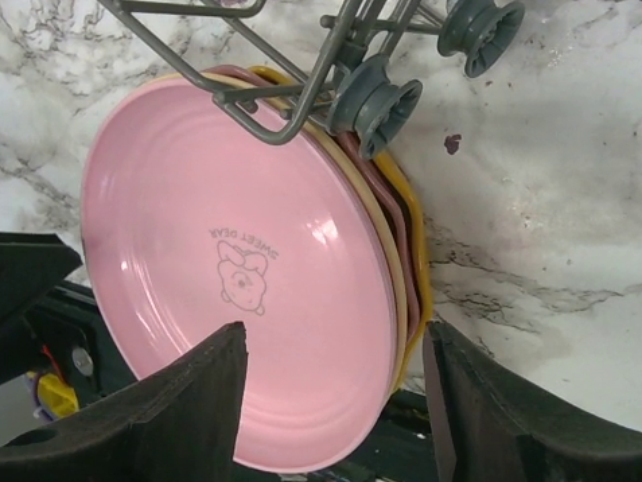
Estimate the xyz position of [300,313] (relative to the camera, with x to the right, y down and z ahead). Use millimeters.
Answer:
(-10, 35, 258)

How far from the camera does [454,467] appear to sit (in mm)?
111

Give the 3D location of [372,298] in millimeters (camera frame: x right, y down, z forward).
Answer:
(21, 24, 217)

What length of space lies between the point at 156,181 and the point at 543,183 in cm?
19.0

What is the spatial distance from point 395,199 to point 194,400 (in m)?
0.146

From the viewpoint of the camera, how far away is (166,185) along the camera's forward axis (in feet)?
0.919

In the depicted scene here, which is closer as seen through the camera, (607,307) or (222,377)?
(222,377)

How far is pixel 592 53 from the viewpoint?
0.645 ft

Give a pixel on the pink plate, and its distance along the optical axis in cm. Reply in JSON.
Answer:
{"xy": [221, 236], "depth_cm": 27.6}

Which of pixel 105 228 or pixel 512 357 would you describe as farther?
pixel 105 228

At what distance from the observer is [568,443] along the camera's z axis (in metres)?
0.062

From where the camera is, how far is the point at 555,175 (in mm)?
217

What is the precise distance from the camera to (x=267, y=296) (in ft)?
0.887

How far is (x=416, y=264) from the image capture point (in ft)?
0.786

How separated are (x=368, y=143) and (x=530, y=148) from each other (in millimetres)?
94

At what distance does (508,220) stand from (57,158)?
34.9 centimetres

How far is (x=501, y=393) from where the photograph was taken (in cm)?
8.9

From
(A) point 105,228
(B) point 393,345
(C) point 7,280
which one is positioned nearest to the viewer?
(B) point 393,345
